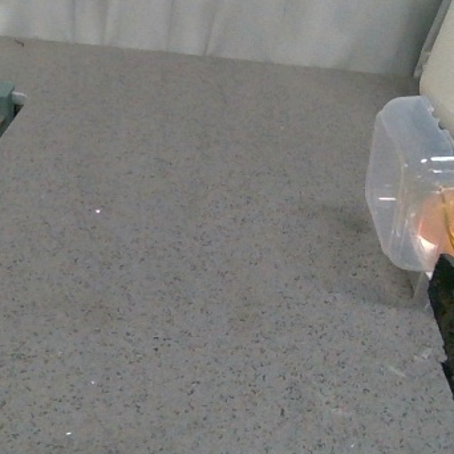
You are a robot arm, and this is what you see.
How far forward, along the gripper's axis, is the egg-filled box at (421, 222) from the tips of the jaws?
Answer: about 7.3in
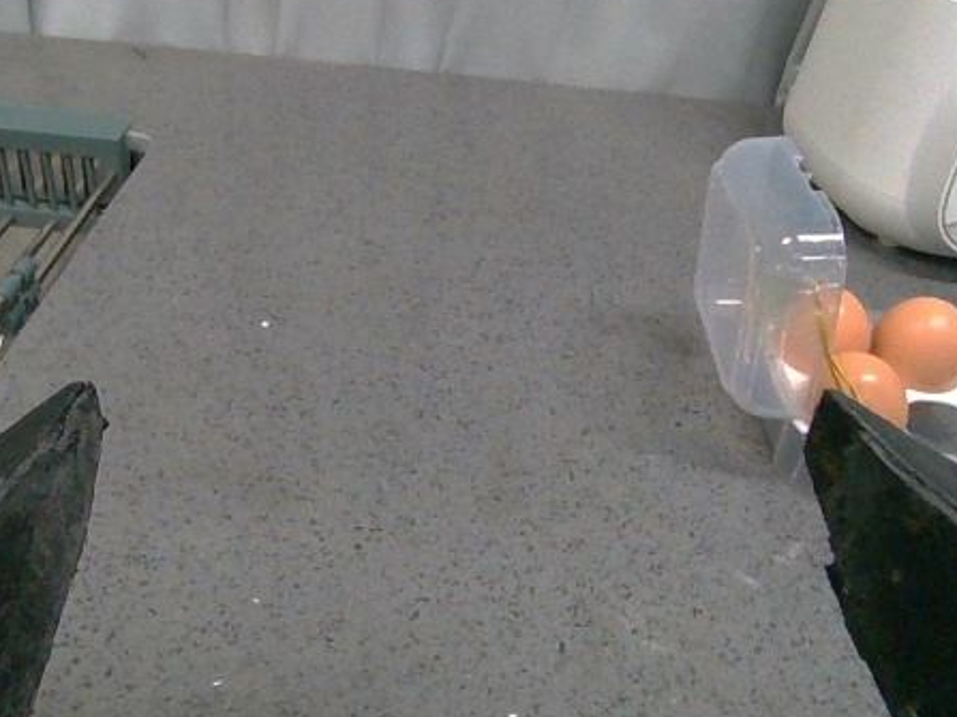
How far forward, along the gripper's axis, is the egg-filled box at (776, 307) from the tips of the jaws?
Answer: about 7.6in
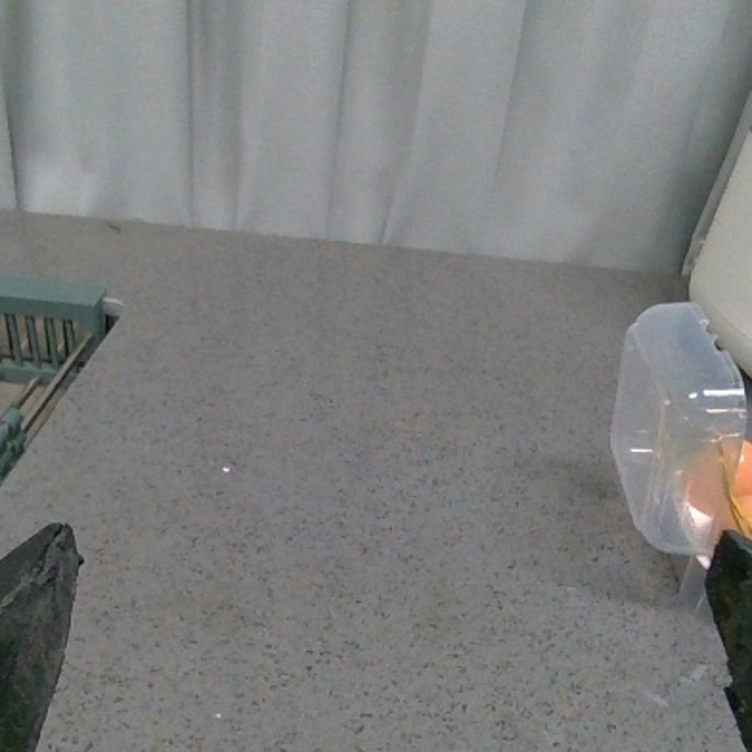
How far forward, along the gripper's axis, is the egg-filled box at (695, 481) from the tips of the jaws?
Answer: about 7.5in
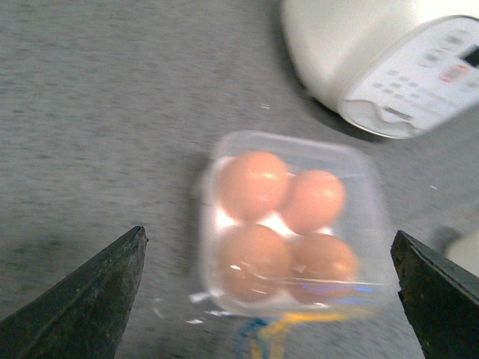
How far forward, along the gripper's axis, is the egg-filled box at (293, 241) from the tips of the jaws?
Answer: about 2.0in
